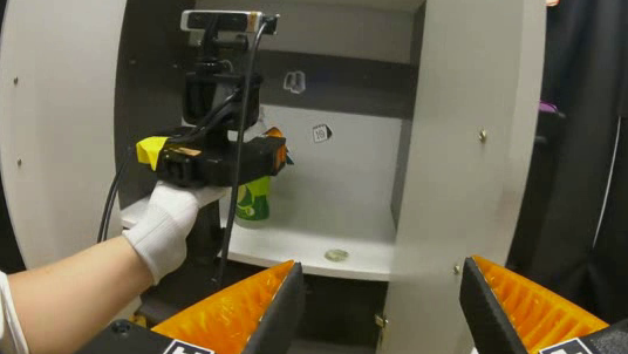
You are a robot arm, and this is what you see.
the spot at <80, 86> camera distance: 0.379 m
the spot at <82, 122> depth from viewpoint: 0.402 m
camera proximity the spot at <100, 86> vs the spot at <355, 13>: The spot at <100, 86>
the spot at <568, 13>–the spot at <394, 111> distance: 0.724 m
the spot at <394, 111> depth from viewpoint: 0.636 m
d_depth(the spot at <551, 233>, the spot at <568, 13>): 0.209 m
